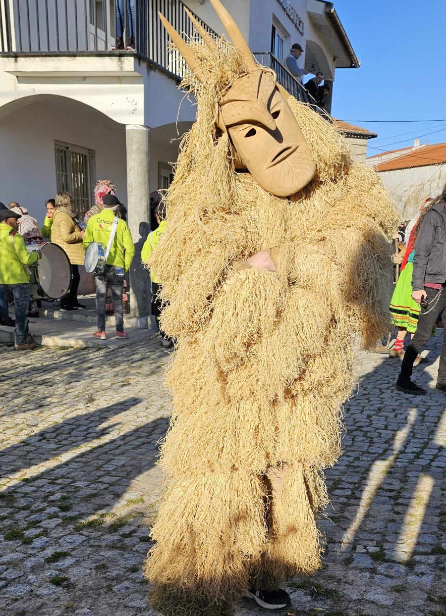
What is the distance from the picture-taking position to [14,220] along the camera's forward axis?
713cm

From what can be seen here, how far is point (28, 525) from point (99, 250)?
4800 mm

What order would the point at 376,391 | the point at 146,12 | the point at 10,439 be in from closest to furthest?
the point at 10,439
the point at 376,391
the point at 146,12

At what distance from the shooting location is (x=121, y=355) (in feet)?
23.9

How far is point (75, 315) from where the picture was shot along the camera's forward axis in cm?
945

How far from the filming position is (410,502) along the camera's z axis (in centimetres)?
333

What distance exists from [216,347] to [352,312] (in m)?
0.67

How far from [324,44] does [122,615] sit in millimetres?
24077

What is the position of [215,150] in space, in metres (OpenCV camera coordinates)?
(-0.03, -0.63, 2.03)

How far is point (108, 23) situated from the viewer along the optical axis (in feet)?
36.2

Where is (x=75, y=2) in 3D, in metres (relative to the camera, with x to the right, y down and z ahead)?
(-2.44, -5.06, 8.47)

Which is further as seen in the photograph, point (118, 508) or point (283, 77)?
point (283, 77)

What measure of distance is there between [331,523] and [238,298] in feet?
6.25

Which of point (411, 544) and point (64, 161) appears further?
point (64, 161)

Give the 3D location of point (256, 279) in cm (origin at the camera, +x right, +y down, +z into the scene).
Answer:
(13, -10, 189)

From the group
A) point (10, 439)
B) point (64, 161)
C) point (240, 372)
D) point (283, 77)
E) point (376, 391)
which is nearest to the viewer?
point (240, 372)

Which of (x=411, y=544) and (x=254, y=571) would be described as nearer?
(x=254, y=571)

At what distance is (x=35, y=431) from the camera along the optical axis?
15.2ft

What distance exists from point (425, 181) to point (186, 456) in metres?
35.1

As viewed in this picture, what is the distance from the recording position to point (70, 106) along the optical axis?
10.8 metres

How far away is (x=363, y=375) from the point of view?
6.51 metres

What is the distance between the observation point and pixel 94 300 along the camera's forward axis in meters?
11.7

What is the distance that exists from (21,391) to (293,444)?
176 inches
